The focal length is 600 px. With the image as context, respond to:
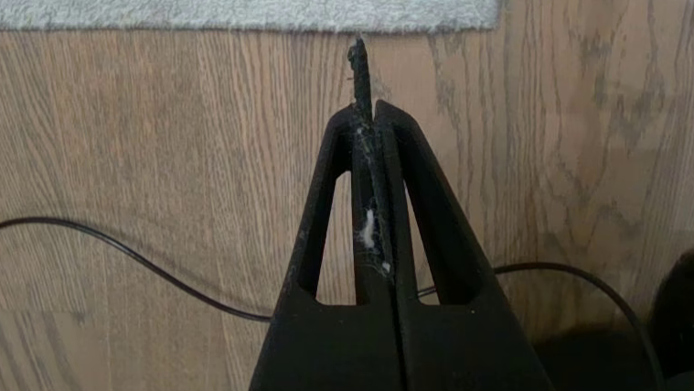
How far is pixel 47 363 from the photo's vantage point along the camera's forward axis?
1.988 ft

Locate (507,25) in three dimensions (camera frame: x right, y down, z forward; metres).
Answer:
(0.122, -0.130, 0.451)

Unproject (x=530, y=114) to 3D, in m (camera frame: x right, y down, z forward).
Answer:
(0.148, -0.067, 0.486)

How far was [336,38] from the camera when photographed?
0.454 m

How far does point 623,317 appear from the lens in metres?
0.586

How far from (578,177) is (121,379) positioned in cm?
48.4

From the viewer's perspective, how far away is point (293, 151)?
1.630ft

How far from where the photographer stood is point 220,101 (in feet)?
1.552

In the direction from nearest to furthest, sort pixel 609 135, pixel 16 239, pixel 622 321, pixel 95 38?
pixel 95 38 → pixel 609 135 → pixel 16 239 → pixel 622 321

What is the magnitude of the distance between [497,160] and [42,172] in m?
0.389

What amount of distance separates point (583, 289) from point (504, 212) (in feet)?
0.383

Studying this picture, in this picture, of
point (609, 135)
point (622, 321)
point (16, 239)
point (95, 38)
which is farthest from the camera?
point (622, 321)

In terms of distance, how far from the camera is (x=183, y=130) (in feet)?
1.589

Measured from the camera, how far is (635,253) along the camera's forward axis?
55.1 cm

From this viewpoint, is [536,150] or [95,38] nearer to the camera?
[95,38]

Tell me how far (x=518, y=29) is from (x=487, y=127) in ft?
0.269

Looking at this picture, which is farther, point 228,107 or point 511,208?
point 511,208

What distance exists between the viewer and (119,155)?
1.622 feet

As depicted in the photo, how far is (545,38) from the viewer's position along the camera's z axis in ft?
1.496

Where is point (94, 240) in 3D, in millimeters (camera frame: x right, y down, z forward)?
(-229, 40, 535)

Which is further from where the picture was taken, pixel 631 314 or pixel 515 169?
pixel 631 314

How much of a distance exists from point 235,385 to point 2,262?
25.4cm

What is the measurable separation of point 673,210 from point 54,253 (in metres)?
0.555
